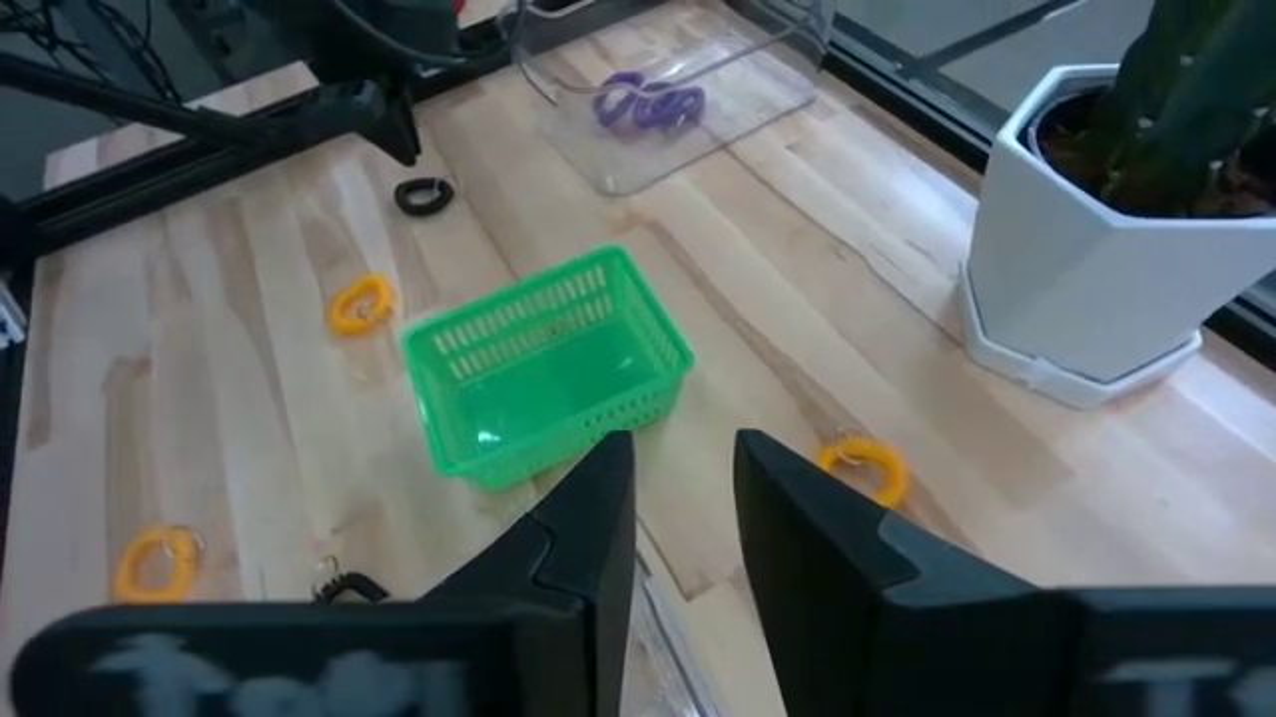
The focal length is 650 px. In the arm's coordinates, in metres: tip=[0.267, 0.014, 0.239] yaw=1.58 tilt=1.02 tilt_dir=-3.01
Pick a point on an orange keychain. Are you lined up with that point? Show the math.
Orange keychain: pixel (355, 317)
Where the gripper would land if it went straight down: (755, 705)
Offset right in the picture: about -0.272 m
Offset up in the picture: about 0.266 m
Picture right, in the arm's axes = (cos(yaw), sin(yaw)) = (cos(1.58), sin(1.58)) = (-0.009, 1.000)
Picture up, in the arm's axes = (-sin(yaw), cos(yaw)) = (-1.000, -0.009)
Move = offset right * picture right + offset up * picture up = -0.272 * (-0.009, 1.000) + 0.266 * (-1.000, -0.009) = (-0.264, -0.274) m
Target = tip + move = (0.267, 0.014) + (-0.264, -0.274) = (0.003, -0.260) m
Length of the move = sqrt((-0.264)^2 + (-0.274)^2) = 0.380 m
Lined up (within 0.02 m)? 0.380 >= 0.02, so no
